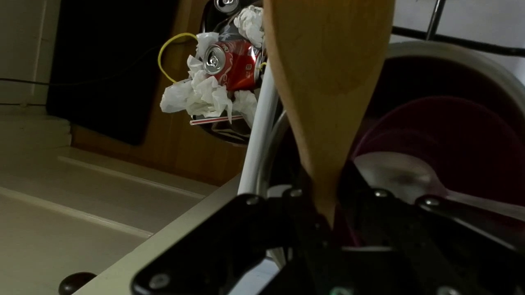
the silver spoon distance from viewpoint (cm): 20
the red can width across (cm): 10
depth to the red can (cm): 57
